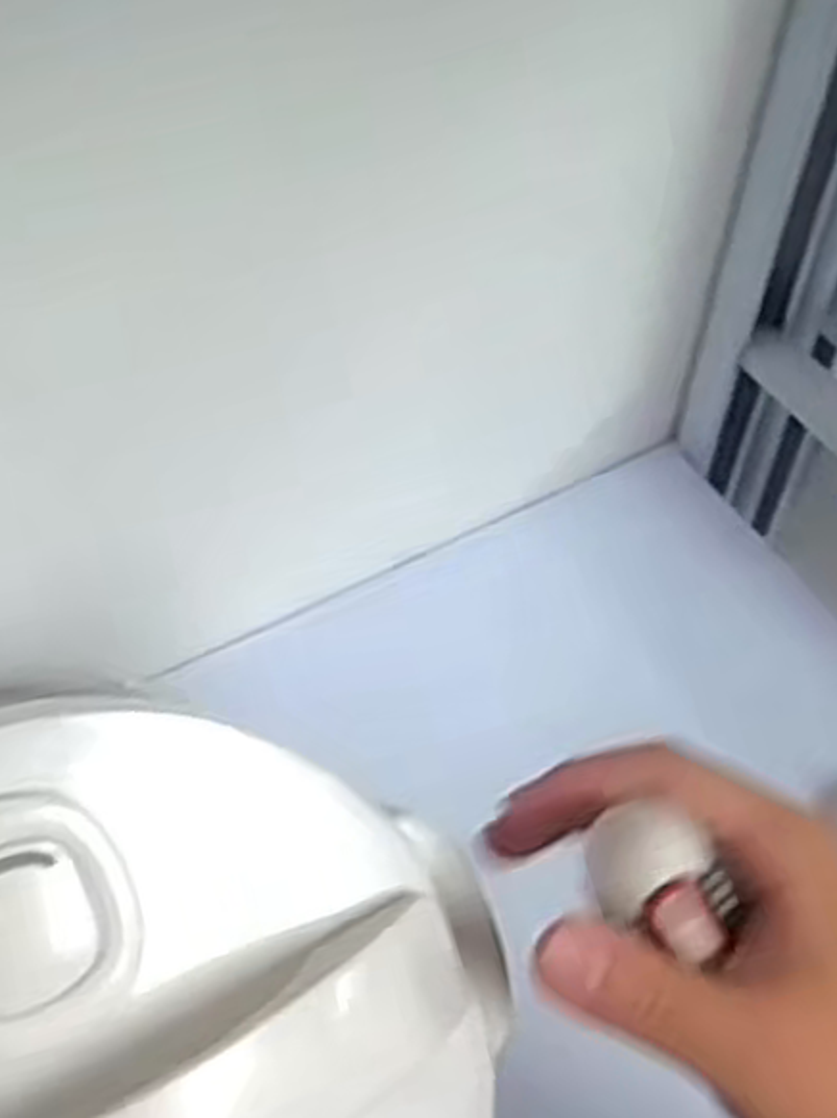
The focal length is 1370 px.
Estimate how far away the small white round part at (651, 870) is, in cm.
35.7
